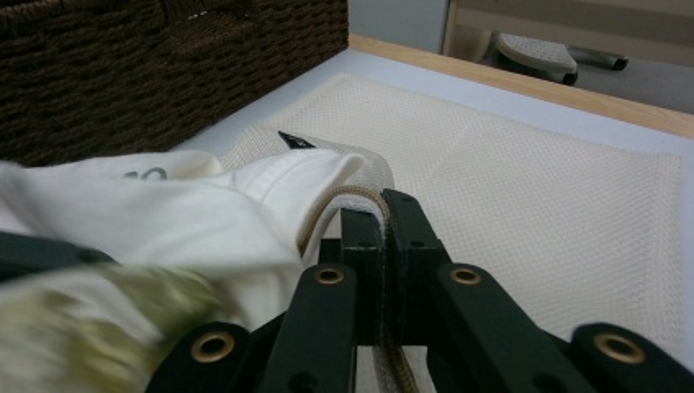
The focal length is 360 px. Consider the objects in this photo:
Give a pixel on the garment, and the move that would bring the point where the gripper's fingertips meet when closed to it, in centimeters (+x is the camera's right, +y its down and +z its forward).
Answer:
(205, 213), offset (-6.0, 0.0, 1.7)

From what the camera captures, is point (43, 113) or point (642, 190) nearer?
point (43, 113)

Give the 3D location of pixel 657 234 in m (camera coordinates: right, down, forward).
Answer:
(0.187, 0.023, 0.213)

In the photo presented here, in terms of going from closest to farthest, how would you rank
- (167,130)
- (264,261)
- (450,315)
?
1. (450,315)
2. (264,261)
3. (167,130)

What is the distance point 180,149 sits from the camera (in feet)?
0.962

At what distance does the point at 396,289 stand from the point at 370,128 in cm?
23.7

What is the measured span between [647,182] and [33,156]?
40.6 cm

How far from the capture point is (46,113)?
0.218 meters

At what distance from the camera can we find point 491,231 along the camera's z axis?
0.218 metres

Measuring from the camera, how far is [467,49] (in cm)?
151.5

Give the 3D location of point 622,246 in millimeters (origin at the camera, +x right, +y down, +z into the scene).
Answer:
(162, 30, 207)

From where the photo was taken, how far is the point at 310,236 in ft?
0.395

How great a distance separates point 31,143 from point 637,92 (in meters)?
1.868

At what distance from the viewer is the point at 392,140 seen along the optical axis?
291mm

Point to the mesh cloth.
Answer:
(508, 179)

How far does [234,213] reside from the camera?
12.8 cm

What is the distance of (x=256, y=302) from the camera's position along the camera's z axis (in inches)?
4.21

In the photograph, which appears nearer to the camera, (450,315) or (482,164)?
(450,315)

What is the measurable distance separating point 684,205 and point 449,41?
4.207 feet
